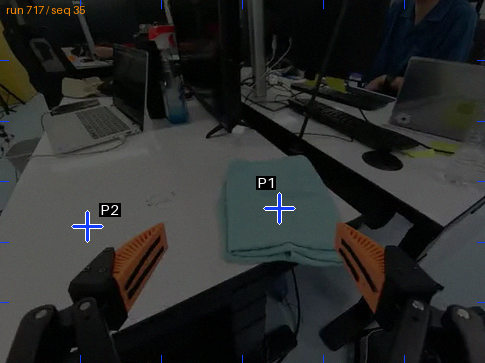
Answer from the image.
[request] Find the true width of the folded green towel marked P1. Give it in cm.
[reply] 21.4
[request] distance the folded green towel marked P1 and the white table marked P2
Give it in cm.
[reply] 33.2
